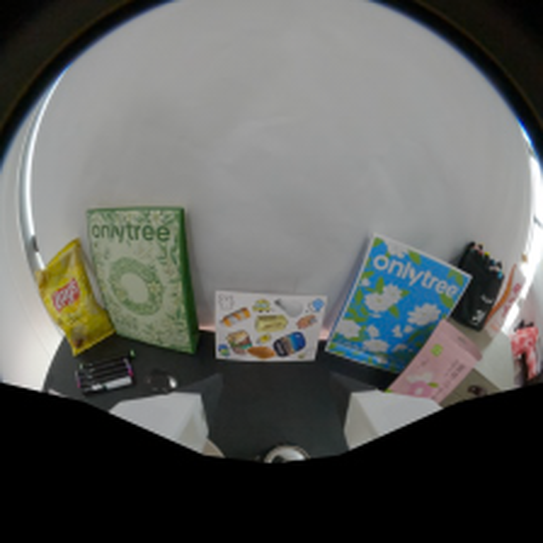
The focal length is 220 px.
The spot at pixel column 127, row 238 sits 278 millimeters from the camera.
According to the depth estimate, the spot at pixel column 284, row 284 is 373 millimeters from the camera.
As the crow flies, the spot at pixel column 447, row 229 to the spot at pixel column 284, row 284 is 348 millimeters.
